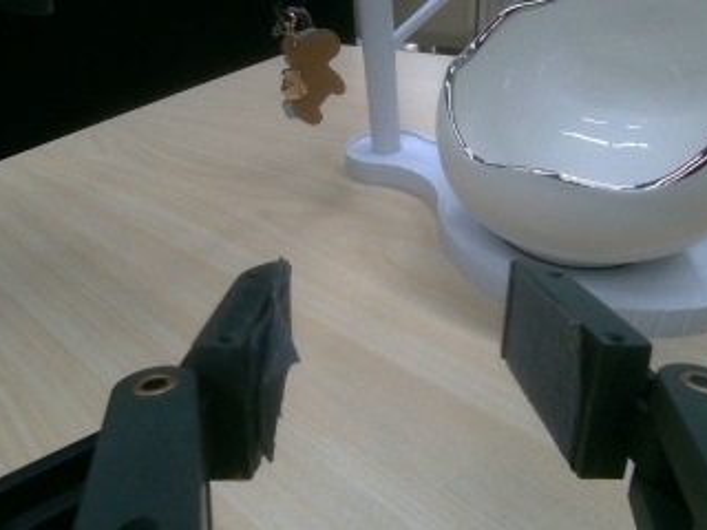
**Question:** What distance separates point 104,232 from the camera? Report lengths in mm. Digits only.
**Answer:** 309

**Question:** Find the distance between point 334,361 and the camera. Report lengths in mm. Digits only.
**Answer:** 204

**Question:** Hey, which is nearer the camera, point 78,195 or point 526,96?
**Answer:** point 526,96

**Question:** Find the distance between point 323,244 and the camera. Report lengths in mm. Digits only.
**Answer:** 275

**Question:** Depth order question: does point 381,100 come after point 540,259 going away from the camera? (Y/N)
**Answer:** Y

